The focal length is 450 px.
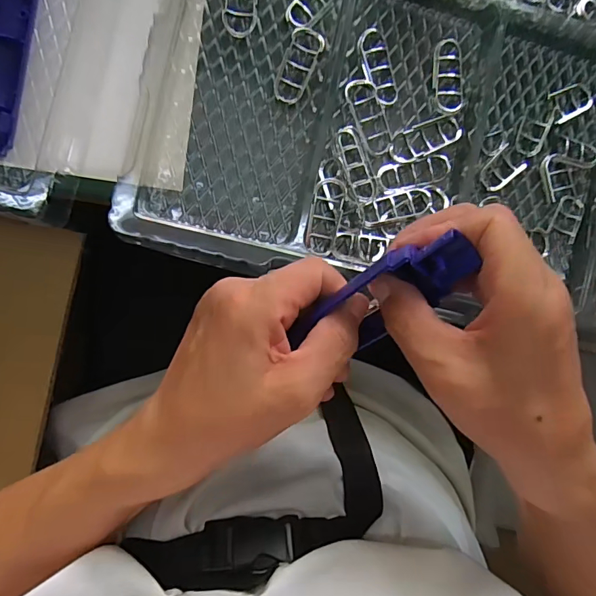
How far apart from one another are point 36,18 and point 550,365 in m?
0.357

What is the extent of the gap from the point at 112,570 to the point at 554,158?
0.401 meters

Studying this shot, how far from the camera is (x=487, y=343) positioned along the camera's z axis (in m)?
0.202

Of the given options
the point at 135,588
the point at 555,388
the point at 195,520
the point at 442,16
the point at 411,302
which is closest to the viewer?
the point at 555,388

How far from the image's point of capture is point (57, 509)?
0.249 m

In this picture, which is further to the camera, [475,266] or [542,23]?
[542,23]

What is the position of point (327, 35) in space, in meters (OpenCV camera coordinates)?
(0.021, -0.183, 0.317)

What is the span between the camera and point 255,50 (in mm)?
309

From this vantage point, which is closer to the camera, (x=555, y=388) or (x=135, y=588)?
(x=555, y=388)

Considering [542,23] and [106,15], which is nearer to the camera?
[106,15]

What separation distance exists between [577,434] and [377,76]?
25.7 cm

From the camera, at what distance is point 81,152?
0.295 metres

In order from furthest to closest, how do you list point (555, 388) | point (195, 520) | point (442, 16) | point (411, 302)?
point (442, 16) > point (195, 520) > point (411, 302) > point (555, 388)

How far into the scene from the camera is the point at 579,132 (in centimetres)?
34.3

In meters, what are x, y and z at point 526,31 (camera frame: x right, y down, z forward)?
(0.169, -0.197, 0.335)

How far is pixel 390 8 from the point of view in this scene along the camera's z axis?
32.2cm

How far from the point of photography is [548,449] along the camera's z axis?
20.2 cm

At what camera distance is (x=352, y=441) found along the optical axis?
0.332 meters

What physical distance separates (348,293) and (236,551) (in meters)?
0.167

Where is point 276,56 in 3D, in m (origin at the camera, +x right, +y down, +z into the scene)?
(-0.015, -0.166, 0.313)

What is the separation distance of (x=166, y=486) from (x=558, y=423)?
0.192 meters

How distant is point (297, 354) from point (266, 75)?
0.201 meters

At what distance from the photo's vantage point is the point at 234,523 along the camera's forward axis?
0.918 ft
